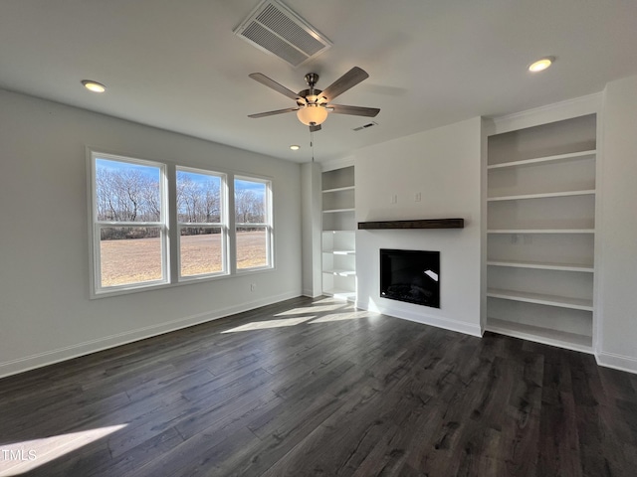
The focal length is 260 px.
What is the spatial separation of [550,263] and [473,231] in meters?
0.91

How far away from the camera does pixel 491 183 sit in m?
3.55

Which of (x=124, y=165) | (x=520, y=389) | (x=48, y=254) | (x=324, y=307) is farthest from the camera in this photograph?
(x=324, y=307)

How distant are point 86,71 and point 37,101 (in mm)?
987

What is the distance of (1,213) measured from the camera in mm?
2443

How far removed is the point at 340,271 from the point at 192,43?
162 inches

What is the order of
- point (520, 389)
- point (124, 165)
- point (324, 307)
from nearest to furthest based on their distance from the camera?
1. point (520, 389)
2. point (124, 165)
3. point (324, 307)

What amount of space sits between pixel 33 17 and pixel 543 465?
13.2ft

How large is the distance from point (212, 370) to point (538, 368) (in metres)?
3.17

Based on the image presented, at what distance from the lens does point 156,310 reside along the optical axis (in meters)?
3.45

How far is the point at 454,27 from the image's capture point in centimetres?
173

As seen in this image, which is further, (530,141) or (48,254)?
(530,141)

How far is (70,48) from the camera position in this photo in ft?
6.17

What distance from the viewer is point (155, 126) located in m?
3.38

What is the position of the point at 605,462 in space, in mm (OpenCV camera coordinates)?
(1662, 1299, 1521)

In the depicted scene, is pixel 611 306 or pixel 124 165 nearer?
pixel 611 306

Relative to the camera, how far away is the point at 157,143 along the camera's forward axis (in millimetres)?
3438

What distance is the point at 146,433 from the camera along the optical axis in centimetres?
178

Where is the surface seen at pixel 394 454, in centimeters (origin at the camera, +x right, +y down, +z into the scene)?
(46, 132, 160)

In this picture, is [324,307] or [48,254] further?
[324,307]

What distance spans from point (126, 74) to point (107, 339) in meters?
2.82

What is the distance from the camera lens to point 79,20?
5.36 ft

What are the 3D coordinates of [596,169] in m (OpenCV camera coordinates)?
(2.84, -0.71, 2.68)
